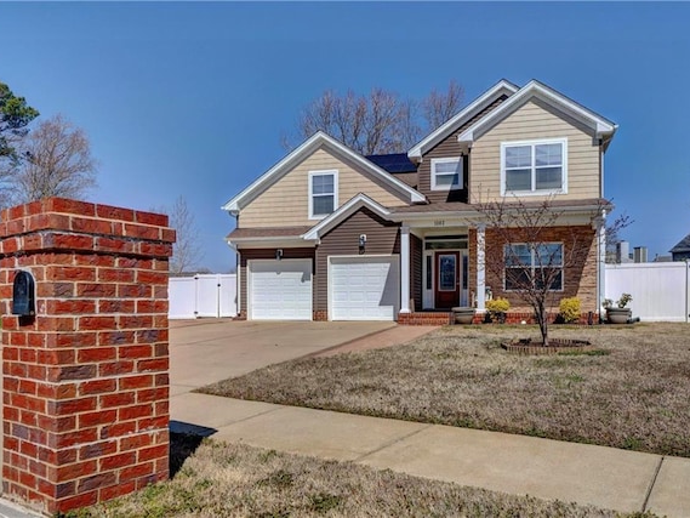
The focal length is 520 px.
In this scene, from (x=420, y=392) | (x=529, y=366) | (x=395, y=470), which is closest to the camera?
(x=395, y=470)

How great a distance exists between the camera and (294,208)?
64.5 feet

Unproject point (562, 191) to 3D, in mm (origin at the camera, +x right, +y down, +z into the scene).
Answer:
(6512, -2040, 15859)

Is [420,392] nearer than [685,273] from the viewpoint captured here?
Yes

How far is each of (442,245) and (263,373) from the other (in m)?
11.8

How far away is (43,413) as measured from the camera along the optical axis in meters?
2.92

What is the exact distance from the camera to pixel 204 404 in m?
6.26

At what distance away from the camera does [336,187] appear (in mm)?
19138

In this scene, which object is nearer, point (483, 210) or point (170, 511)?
point (170, 511)

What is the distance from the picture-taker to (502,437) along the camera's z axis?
4.69m

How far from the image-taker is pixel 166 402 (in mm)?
3462

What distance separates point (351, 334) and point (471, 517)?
10723mm

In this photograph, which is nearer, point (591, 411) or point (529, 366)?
point (591, 411)

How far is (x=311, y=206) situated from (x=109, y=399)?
16604mm

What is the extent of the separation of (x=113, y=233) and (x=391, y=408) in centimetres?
362

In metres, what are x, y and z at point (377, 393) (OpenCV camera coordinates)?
(0.40, 1.65, 6.43)

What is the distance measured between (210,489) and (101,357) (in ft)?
3.70

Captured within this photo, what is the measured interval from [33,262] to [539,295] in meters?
9.64

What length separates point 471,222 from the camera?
16.1 metres

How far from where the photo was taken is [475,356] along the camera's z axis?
358 inches

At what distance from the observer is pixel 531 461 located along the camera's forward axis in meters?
4.04

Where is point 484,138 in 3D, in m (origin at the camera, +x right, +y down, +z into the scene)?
(4.36, -3.75, 16.45)

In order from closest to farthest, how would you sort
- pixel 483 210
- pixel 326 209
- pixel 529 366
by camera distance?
pixel 529 366, pixel 483 210, pixel 326 209
